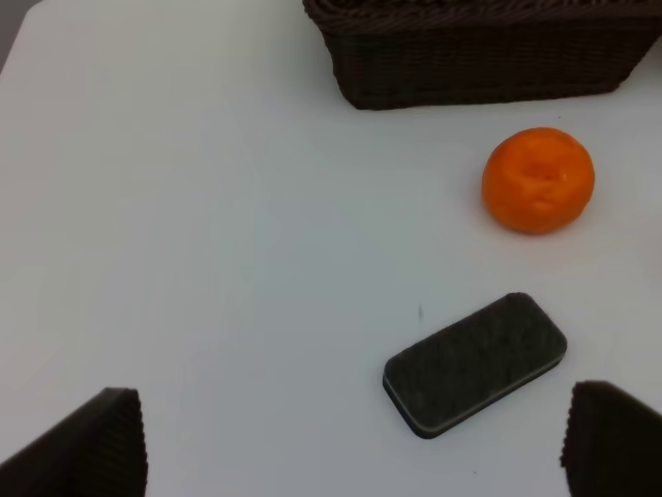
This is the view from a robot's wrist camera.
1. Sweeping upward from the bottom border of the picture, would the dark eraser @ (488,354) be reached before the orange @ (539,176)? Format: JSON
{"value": "yes"}
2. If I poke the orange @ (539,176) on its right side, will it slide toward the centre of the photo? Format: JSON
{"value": "yes"}
